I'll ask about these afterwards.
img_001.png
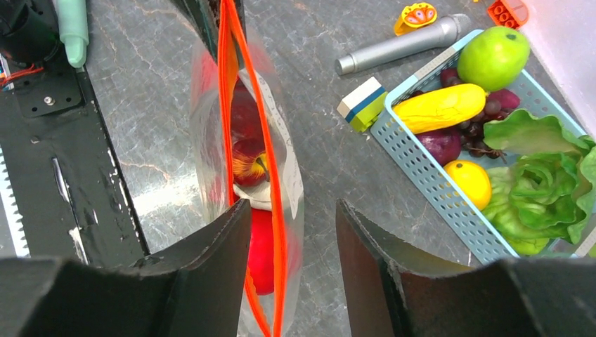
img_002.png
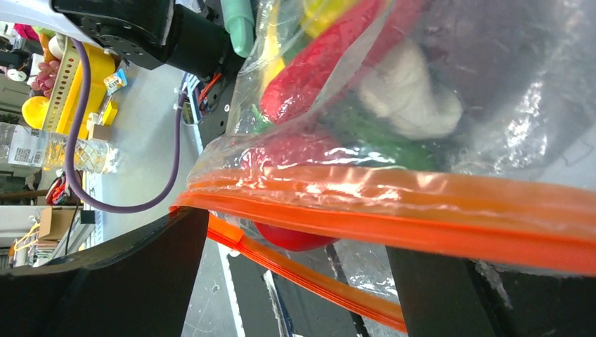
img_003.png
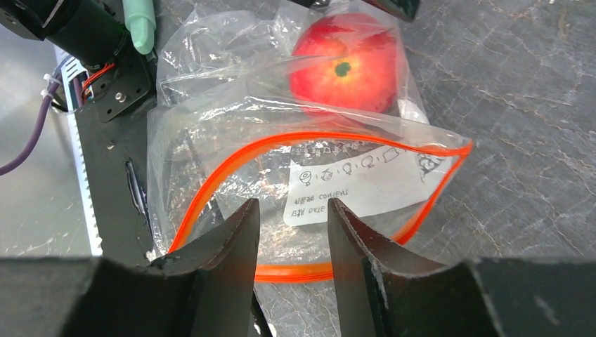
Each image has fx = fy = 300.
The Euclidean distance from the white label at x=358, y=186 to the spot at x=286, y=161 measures 6.1 centimetres.
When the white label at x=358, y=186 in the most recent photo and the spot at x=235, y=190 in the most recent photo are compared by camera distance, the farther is the spot at x=235, y=190 in the most recent photo.
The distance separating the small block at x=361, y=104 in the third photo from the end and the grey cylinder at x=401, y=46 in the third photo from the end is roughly 12.8 centimetres.
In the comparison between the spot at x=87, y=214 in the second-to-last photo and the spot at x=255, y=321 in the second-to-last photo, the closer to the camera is the spot at x=255, y=321 in the second-to-last photo.
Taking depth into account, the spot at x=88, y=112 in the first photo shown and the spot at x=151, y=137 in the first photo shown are 9.0 centimetres apart.
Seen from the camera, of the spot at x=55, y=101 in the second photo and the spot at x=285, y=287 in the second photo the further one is the spot at x=55, y=101 in the second photo.
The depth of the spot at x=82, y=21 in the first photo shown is 41.2 centimetres.
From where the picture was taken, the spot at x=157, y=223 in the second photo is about 10.8 centimetres away.
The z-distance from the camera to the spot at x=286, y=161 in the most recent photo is 22.9 centimetres.
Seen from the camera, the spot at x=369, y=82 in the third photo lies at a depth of 17.9 centimetres.
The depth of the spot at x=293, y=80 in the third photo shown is 19.9 centimetres.
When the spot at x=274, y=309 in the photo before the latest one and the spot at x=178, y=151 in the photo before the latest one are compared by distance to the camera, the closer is the spot at x=274, y=309 in the photo before the latest one.
